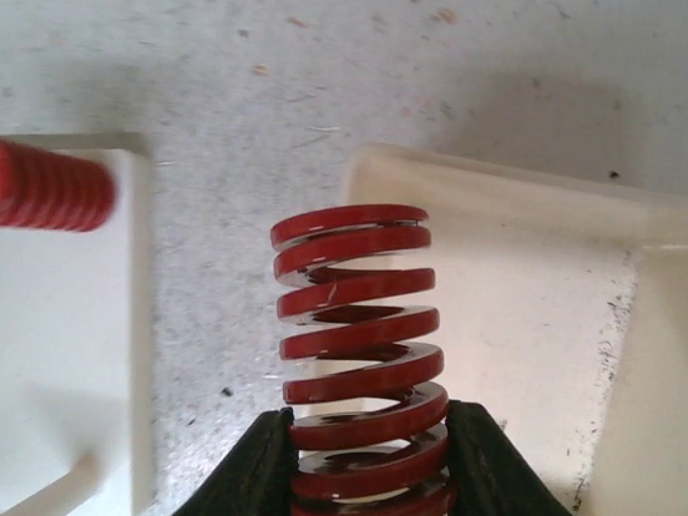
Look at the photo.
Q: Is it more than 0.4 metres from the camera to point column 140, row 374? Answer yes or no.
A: No
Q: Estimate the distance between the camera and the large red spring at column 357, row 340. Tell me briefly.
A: 0.090 metres.
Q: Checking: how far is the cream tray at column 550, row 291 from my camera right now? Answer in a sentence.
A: It's roughly 0.182 metres from the lens.
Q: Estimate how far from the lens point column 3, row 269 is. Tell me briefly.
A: 0.212 metres, roughly.
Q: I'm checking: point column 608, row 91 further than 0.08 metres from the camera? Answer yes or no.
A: Yes
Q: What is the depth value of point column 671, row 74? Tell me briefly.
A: Depth: 0.172 metres.
